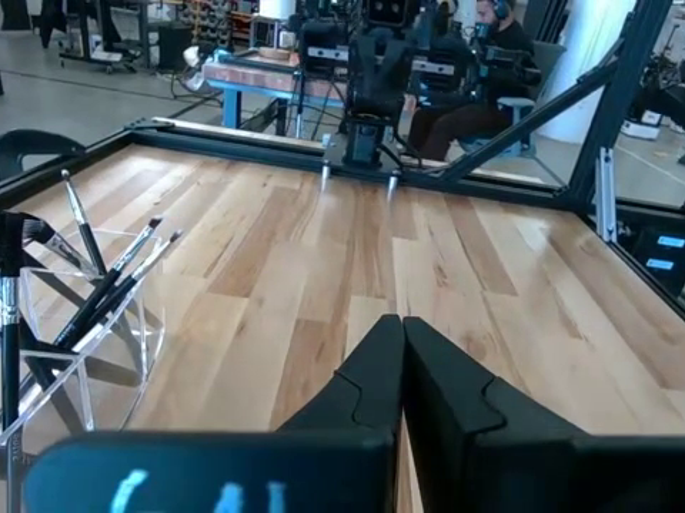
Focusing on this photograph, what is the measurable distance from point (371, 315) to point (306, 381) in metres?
0.104

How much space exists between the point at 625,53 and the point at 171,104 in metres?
4.175

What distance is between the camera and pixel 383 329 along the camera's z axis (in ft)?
0.316

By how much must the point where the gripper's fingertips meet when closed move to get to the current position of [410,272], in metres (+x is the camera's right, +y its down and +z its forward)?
(0.057, -0.003, 0.381)

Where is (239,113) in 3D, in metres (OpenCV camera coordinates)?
(-0.392, -0.546, 1.786)

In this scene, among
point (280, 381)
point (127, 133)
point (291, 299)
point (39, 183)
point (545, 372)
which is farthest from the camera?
point (127, 133)

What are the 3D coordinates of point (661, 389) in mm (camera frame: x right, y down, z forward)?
(263, 110, 363)

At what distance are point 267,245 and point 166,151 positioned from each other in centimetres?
33.8

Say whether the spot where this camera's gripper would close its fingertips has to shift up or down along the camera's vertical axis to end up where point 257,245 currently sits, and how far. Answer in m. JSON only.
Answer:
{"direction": "up", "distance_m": 0.031}

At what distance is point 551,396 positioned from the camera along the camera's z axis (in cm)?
34.1

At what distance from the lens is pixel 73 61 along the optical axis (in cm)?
483.9

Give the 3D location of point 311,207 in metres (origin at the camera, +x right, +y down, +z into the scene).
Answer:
(-0.039, -0.064, 0.611)

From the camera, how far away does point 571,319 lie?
1.456ft

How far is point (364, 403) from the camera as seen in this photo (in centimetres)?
6.4

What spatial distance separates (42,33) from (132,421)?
18.166 feet

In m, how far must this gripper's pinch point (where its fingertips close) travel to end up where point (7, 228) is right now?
0.194

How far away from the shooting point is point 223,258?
0.465m

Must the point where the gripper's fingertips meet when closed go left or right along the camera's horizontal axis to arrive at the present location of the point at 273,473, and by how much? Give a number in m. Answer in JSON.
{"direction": "left", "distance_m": 0.021}

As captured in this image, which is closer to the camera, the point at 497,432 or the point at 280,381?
the point at 497,432

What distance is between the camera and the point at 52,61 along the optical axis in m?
4.519

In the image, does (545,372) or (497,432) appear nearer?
(497,432)

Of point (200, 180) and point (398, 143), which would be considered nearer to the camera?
point (200, 180)

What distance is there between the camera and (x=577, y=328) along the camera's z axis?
43.2 centimetres

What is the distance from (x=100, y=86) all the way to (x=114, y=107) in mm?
679

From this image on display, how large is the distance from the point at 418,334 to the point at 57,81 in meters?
5.139

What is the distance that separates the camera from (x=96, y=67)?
191.36 inches

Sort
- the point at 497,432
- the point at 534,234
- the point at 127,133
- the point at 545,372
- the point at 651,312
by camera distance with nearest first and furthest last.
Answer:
the point at 497,432, the point at 545,372, the point at 651,312, the point at 534,234, the point at 127,133
